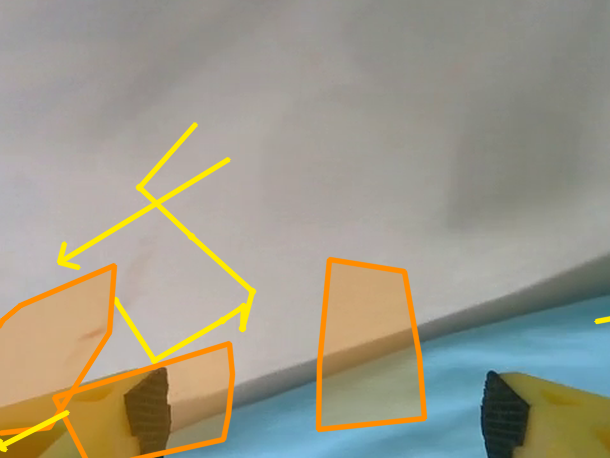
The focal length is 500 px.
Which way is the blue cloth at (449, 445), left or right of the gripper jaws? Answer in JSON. {"estimate": "right"}
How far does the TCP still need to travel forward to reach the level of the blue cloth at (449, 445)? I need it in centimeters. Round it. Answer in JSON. {"estimate_cm": 3}
